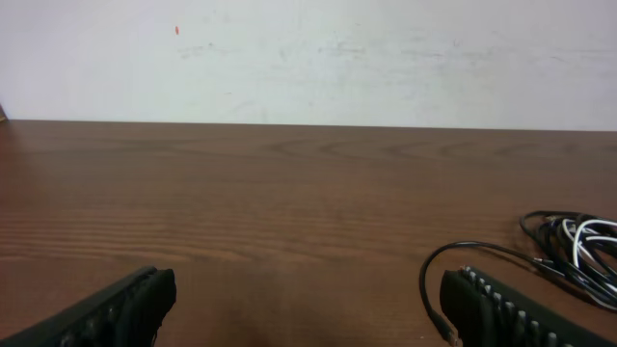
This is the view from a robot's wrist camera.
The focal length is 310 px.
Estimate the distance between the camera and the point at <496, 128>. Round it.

Approx. 0.63 m.

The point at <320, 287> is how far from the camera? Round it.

Approx. 0.29 m.

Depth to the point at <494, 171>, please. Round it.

Approx. 0.49 m.

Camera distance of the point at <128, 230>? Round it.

Approx. 0.35 m.

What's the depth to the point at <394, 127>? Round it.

Approx. 0.62 m.

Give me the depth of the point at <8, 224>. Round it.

Approx. 0.35 m.

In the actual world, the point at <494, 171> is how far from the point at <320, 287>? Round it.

Approx. 0.36 m.

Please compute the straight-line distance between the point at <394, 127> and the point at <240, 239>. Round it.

Approx. 0.40 m.

